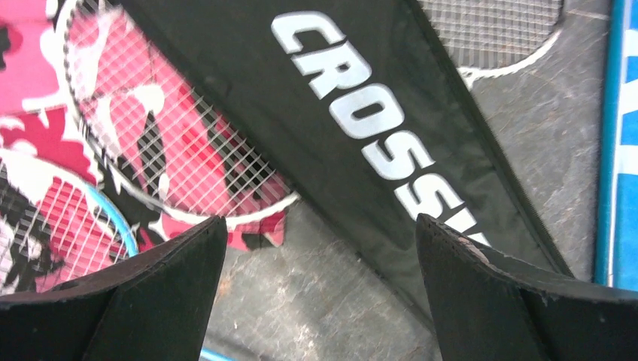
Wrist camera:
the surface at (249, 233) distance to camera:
11.3 inches
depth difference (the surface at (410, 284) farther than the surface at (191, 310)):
5.6 inches
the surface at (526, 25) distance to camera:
12.6 inches
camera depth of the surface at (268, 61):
10.4 inches
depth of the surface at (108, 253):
10.9 inches
